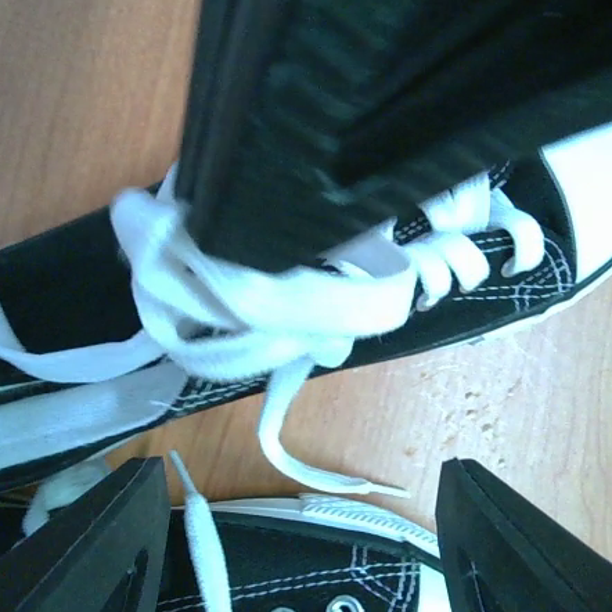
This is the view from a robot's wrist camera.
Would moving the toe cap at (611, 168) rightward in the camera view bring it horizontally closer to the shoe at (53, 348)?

no

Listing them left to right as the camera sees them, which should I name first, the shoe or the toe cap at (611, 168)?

the shoe

